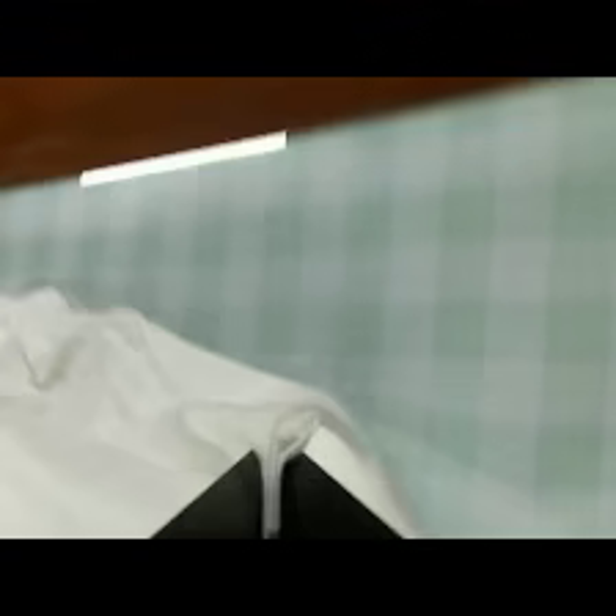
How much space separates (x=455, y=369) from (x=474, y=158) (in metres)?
0.151

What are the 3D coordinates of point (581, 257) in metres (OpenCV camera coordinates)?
(0.205, -0.056, 0.412)

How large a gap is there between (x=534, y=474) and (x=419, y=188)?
218 mm

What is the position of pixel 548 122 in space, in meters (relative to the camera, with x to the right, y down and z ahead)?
(0.189, -0.148, 0.427)

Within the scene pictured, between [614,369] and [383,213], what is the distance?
0.636ft

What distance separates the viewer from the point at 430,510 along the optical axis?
0.437 meters

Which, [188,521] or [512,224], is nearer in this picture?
[188,521]

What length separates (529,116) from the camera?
43.3 cm

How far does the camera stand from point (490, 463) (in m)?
0.427

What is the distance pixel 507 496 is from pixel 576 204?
19.7 cm

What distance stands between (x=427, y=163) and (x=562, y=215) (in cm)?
10.3

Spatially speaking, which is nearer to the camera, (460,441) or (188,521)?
(188,521)

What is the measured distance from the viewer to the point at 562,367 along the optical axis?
16.28 inches

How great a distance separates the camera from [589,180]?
411mm

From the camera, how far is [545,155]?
1.394ft

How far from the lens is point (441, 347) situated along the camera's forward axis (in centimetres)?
45.4

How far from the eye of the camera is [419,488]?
0.445 meters

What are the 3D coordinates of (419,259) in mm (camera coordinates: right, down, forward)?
(113, -61, 467)

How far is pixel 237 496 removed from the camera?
154 mm

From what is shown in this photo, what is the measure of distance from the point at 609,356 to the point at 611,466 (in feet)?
0.226

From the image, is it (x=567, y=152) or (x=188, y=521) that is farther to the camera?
(x=567, y=152)
